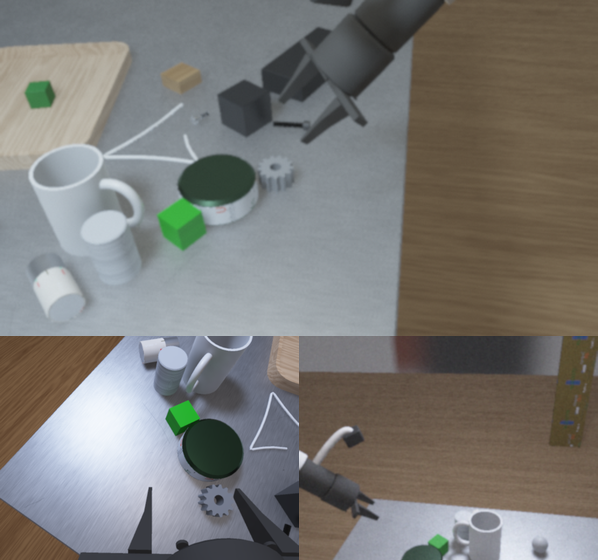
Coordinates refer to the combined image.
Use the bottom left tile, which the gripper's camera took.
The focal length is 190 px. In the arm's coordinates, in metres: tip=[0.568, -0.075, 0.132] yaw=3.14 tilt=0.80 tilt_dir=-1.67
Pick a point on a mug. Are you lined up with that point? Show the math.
Mug: pixel (217, 362)
Where the gripper would land if lowered straight down: (163, 499)
Offset right in the picture ≈ 0.062 m
Offset up in the picture ≈ 0.173 m
Picture right, in the arm's axes = (cos(yaw), sin(yaw)) = (cos(3.14), sin(3.14)) = (-1.000, 0.002)
Picture up, in the arm's axes = (-sin(yaw), cos(yaw)) = (-0.002, -1.000)
Move = offset right · picture right + offset up · picture up = 0.062 · (-1.000, 0.002) + 0.173 · (-0.002, -1.000) = (-0.062, -0.173) m
Goal = tip + move = (0.568, -0.075) + (-0.062, -0.173) = (0.506, -0.248) m
Length of the move = √((-0.062)² + (-0.173)²) = 0.184 m
Lined up (within 0.02 m)? 0.184 ≥ 0.02, so no
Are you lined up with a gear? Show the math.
Gear: pixel (220, 499)
Where the gripper would land if lowered straight down: (163, 499)
Offset right in the picture ≈ 0.074 m
Offset up in the picture ≈ 0.002 m
Picture right, in the arm's axes = (cos(yaw), sin(yaw)) = (cos(3.14), sin(3.14)) = (-1.000, 0.002)
Picture up, in the arm's axes = (-sin(yaw), cos(yaw)) = (-0.002, -1.000)
Move = offset right · picture right + offset up · picture up = 0.074 · (-1.000, 0.002) + 0.002 · (-0.002, -1.000) = (-0.074, -0.002) m
Goal = tip + move = (0.568, -0.075) + (-0.074, -0.002) = (0.494, -0.077) m
Length of the move = √((-0.074)² + (-0.002)²) = 0.074 m
Lined up (within 0.02 m)? 0.074 ≥ 0.02, so no
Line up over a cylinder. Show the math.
Cylinder: pixel (169, 370)
Where the gripper would land if lowered straight down: (163, 499)
Offset right in the picture ≈ 0.001 m
Offset up in the picture ≈ 0.164 m
Picture right, in the arm's axes = (cos(yaw), sin(yaw)) = (cos(3.14), sin(3.14)) = (-1.000, 0.002)
Picture up, in the arm's axes = (-sin(yaw), cos(yaw)) = (-0.002, -1.000)
Move = offset right · picture right + offset up · picture up = 0.001 · (-1.000, 0.002) + 0.164 · (-0.002, -1.000) = (-0.001, -0.164) m
Goal = tip + move = (0.568, -0.075) + (-0.001, -0.164) = (0.567, -0.239) m
Length of the move = √((-0.001)² + (-0.164)²) = 0.164 m
Lined up before moving (within 0.02 m)? 0.164 ≥ 0.02, so no
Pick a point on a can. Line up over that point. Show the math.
Can: pixel (210, 450)
Where the gripper would land if lowered straight down: (163, 499)
Offset right in the picture ≈ 0.057 m
Offset up in the picture ≈ 0.062 m
Picture right, in the arm's axes = (cos(yaw), sin(yaw)) = (cos(3.14), sin(3.14)) = (-1.000, 0.002)
Picture up, in the arm's axes = (-sin(yaw), cos(yaw)) = (-0.002, -1.000)
Move = offset right · picture right + offset up · picture up = 0.057 · (-1.000, 0.002) + 0.062 · (-0.002, -1.000) = (-0.057, -0.062) m
Goal = tip + move = (0.568, -0.075) + (-0.057, -0.062) = (0.511, -0.137) m
Length of the move = √((-0.057)² + (-0.062)²) = 0.084 m
Lined up before moving (within 0.02 m)? 0.084 ≥ 0.02, so no
